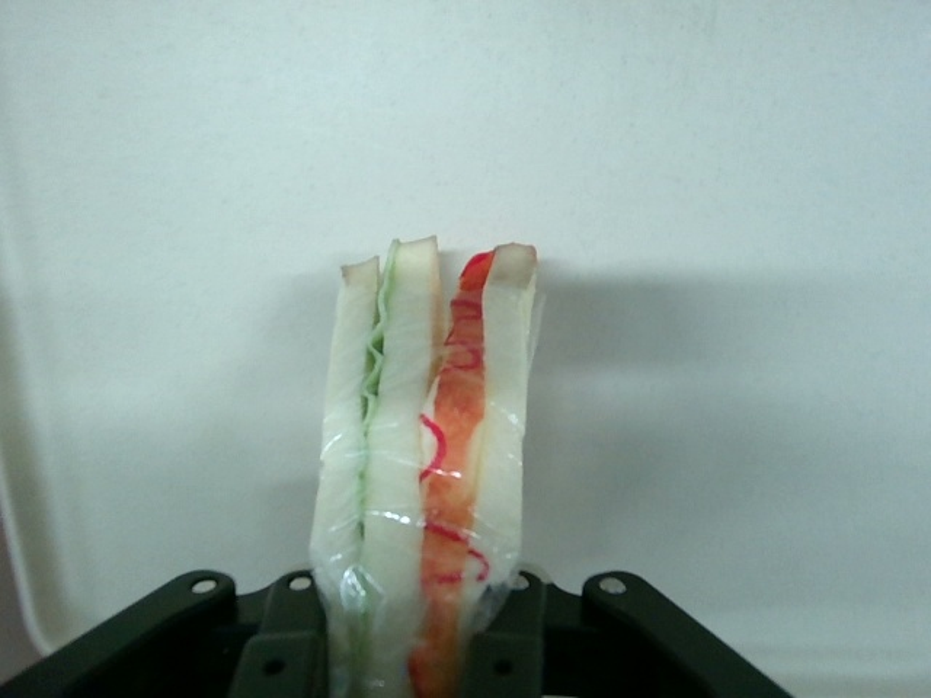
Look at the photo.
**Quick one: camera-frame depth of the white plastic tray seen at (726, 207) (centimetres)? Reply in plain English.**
It's 18.1 centimeters away.

